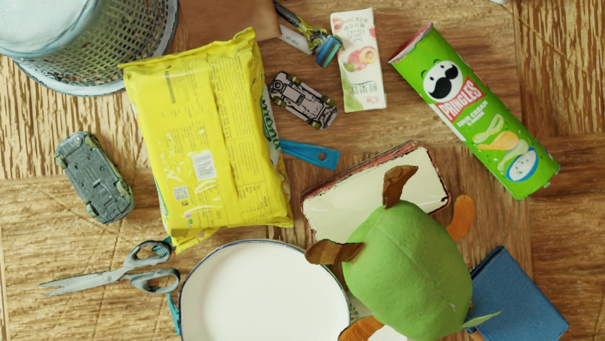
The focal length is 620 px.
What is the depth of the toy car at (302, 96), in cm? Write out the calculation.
Edges: (271, 81), (334, 120)
Physical span parallel to the image plane ≈ 9.0 cm
Span in pixels = √((334 − 271)² + (120 − 81)²) = 74 px
Depth = focal length × physical span ÷ span in pixels = 620 × 9.0 ÷ 74 = 75.4 cm
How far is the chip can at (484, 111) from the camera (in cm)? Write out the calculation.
Edges: (409, 39), (544, 187)
Physical span parallel to the image plane ≈ 24.3 cm
Span in pixels = √((544 − 409)² + (187 − 39)²) = 200 px
Depth = focal length × physical span ÷ span in pixels = 620 × 24.3 ÷ 200 = 75.3 cm
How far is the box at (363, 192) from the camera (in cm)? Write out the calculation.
Edges: (307, 221), (438, 169)
Physical span parallel to the image plane ≈ 17.0 cm
Span in pixels = √((438 − 307)² + (221 − 169)²) = 141 px
Depth = focal length × physical span ÷ span in pixels = 620 × 17.0 ÷ 141 = 74.8 cm
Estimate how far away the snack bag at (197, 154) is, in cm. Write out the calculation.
Edges: (191, 48), (241, 226)
Physical span parallel to the image plane ≈ 21.1 cm
Span in pixels = √((241 − 191)² + (226 − 48)²) = 185 px
Depth = focal length × physical span ÷ span in pixels = 620 × 21.1 ÷ 185 = 70.7 cm
